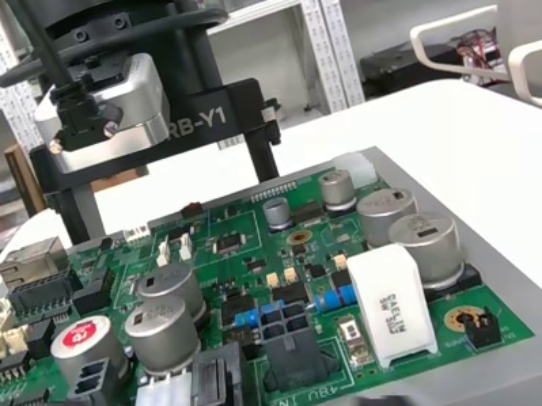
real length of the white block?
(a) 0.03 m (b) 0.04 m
a

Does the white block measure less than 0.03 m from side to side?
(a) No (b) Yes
b

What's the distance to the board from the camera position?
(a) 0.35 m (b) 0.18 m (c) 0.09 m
b

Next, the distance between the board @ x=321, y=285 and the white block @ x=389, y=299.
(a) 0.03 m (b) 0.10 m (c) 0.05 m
c

